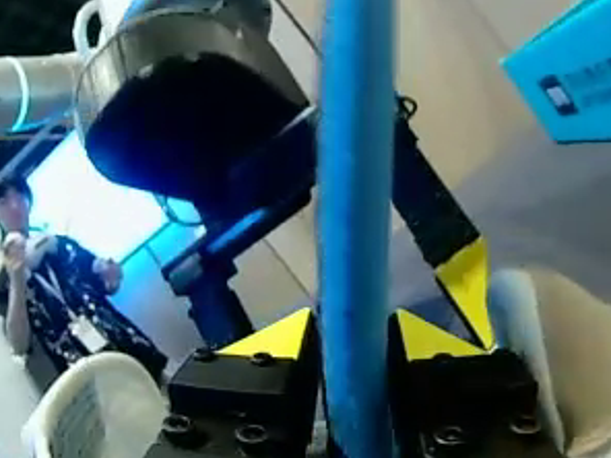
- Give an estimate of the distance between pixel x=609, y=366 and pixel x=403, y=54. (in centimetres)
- 164.1 cm
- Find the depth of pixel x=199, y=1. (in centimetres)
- 18.7 cm
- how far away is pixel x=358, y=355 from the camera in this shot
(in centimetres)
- 8.7 cm
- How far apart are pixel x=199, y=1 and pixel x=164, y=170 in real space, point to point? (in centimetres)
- 9.0 cm
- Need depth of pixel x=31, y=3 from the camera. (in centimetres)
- 386.9 cm
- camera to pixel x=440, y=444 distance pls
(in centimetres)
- 7.0 cm
